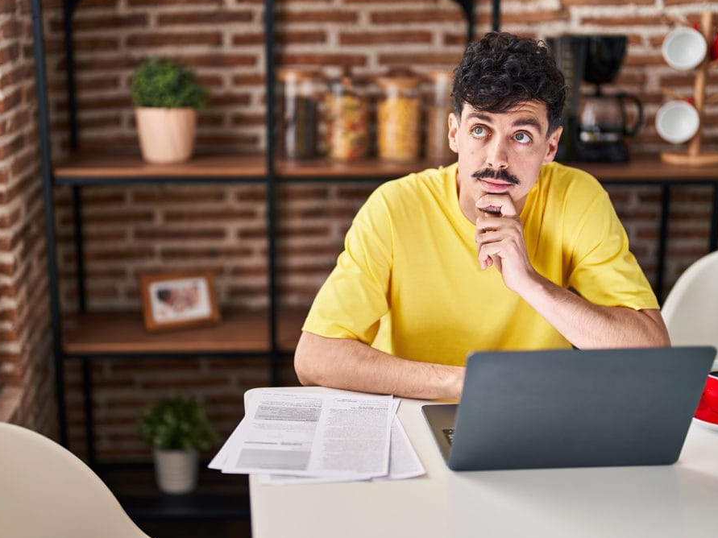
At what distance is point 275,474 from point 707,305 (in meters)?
1.31

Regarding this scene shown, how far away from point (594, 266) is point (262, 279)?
147cm

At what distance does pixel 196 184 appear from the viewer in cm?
307

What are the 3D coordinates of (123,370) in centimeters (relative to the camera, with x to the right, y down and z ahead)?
(-82, 36, 320)

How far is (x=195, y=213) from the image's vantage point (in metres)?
3.09

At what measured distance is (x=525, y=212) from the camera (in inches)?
79.8

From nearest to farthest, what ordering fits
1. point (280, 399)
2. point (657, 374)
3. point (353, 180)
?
point (657, 374), point (280, 399), point (353, 180)

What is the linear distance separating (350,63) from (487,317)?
133 cm

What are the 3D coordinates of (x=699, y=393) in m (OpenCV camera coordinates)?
(0.50, 0.18, 1.36)

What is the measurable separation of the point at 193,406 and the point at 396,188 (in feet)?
4.50

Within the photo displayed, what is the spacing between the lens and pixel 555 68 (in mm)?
1876

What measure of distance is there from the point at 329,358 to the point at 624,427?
59cm

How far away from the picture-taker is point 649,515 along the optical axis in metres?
1.29

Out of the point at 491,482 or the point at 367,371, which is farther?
the point at 367,371

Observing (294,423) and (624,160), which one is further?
(624,160)

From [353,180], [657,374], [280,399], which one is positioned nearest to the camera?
[657,374]

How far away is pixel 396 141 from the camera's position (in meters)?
2.85

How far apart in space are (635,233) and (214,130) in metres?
1.48

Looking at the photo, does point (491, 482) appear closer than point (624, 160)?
Yes

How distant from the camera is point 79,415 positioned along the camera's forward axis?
3225mm

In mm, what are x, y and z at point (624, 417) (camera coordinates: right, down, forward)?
(389, 218, 1363)

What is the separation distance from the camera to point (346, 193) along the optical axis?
10.2ft

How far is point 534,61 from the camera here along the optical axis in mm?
1844
